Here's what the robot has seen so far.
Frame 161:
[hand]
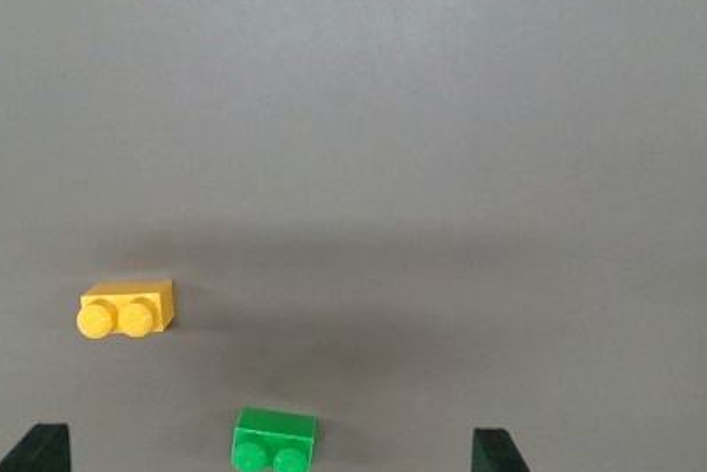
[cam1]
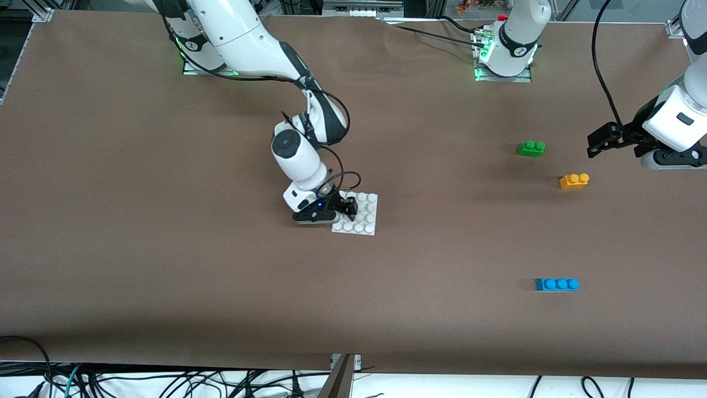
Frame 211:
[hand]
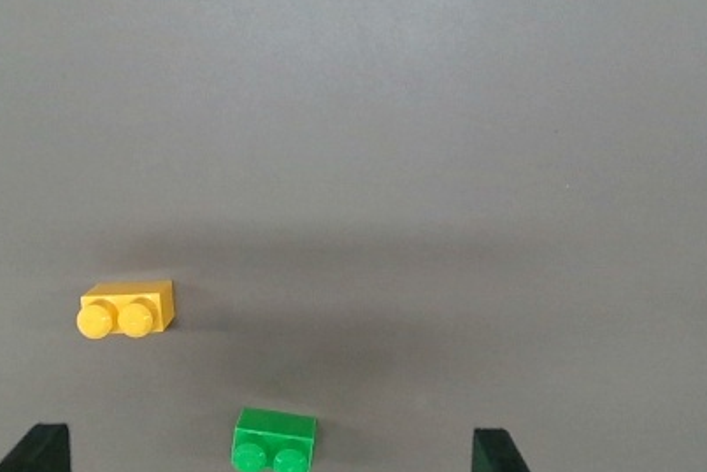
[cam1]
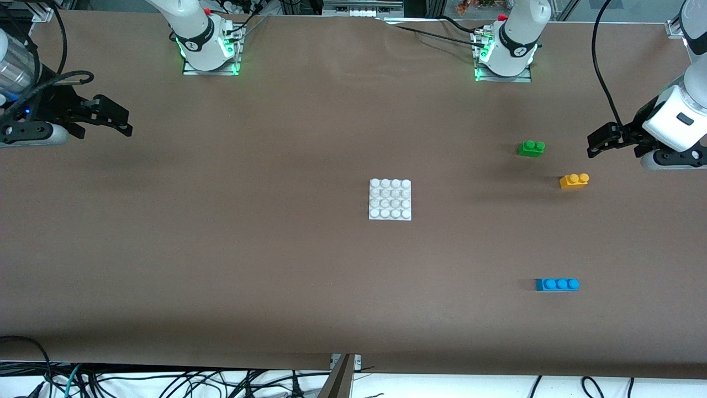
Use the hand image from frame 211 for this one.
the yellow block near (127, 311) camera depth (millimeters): 503
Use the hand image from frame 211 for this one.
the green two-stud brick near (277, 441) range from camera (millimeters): 528
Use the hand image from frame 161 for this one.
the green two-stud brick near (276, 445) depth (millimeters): 527
